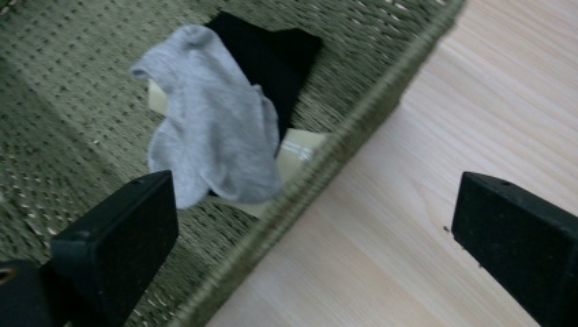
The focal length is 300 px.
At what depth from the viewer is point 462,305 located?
21.8 cm

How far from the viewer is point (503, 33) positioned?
0.249 meters

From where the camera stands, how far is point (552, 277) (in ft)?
0.209

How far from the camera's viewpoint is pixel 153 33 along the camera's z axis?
0.950ft

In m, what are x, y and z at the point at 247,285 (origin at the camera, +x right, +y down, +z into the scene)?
(-0.033, 0.099, 0.240)

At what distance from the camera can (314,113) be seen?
0.252 metres

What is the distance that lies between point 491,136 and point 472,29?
0.096 meters

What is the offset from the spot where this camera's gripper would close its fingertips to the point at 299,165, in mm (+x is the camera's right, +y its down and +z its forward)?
(-1, -5, 112)

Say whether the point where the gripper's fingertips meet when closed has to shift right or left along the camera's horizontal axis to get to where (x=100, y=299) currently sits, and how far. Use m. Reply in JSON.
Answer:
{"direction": "left", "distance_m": 0.047}

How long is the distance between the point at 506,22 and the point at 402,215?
18.8 centimetres

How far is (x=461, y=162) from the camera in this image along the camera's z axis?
235mm

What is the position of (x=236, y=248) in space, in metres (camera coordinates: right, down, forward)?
(-0.022, 0.037, 0.128)

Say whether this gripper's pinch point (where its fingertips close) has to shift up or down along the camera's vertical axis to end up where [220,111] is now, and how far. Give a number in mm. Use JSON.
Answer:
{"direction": "up", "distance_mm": 41}

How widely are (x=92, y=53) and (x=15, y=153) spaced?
0.115 meters

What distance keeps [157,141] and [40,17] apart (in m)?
0.236

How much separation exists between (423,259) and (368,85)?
0.146m

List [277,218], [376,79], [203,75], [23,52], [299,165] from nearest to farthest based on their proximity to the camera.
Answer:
[277,218], [203,75], [299,165], [376,79], [23,52]

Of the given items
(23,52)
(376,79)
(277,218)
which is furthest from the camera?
(23,52)

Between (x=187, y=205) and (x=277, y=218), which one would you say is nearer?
(x=277, y=218)

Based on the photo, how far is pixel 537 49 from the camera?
243 mm

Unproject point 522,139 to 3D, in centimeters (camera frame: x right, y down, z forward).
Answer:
(18.5, -1.9, 23.2)

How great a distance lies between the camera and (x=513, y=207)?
72 mm

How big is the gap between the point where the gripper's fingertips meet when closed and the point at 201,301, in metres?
0.071

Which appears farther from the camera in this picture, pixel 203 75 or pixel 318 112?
pixel 318 112

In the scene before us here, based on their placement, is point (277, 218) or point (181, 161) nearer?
point (277, 218)

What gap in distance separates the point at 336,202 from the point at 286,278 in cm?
7.3

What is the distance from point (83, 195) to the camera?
26.7cm
